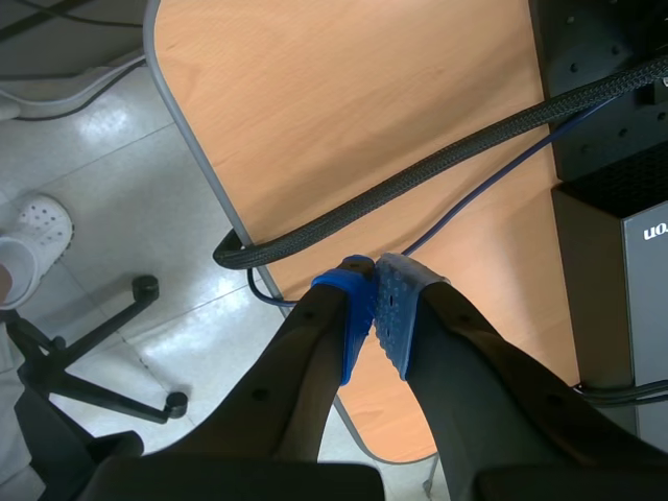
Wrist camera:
Q: Distance of pixel (212, 233) relative to the wooden desk at (344, 115)? Roughly is fine.
A: 35 inches
Q: Pixel (203, 185) and pixel (429, 359): which of them is farther from the lens?
A: pixel (203, 185)
Q: Measure the straight-line distance from pixel (344, 255) to pixel (302, 246). Roughly is fine.
A: 2 inches
